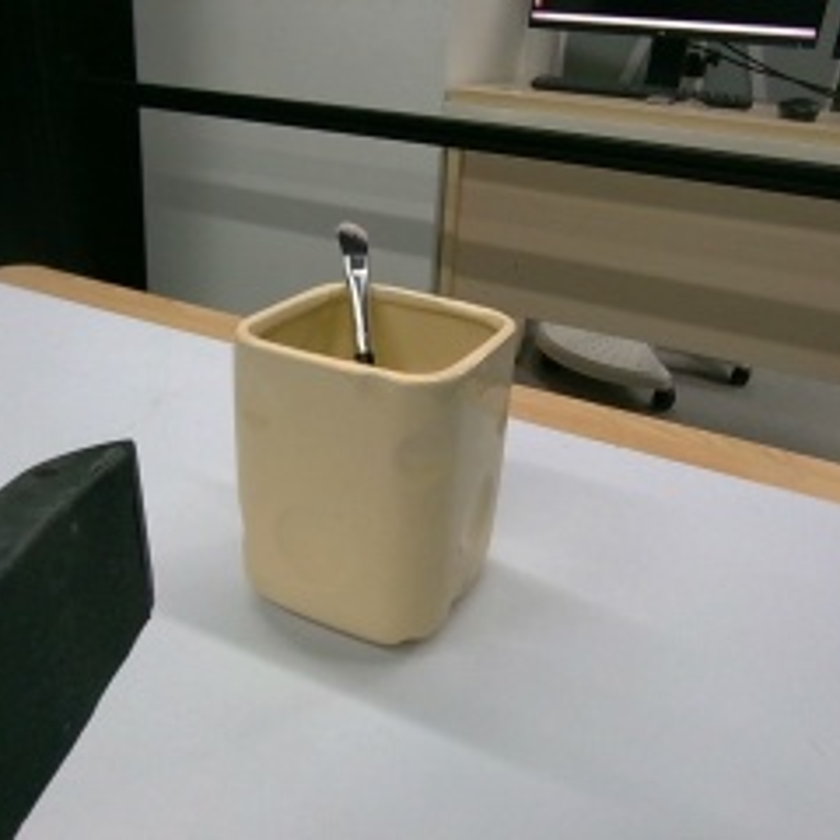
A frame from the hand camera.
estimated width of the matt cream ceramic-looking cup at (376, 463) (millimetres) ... 92
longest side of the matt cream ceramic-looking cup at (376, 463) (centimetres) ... 13
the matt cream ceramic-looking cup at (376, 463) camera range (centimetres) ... 23
